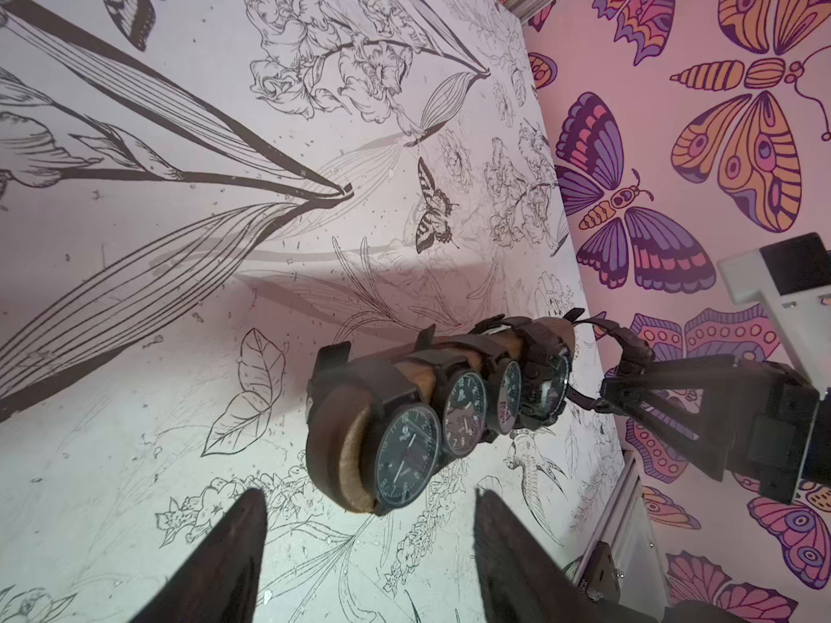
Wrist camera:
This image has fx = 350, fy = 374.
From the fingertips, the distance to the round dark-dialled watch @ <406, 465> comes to 5.4 cm.
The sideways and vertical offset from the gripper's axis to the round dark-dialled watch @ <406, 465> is 1.4 cm to the right and 3.2 cm down.
